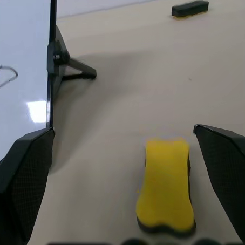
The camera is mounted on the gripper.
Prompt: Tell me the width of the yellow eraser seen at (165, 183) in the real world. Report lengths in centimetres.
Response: 3.2 centimetres

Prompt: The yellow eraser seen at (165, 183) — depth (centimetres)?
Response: 14.5 centimetres

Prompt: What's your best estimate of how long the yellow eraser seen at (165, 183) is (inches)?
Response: 2.6 inches

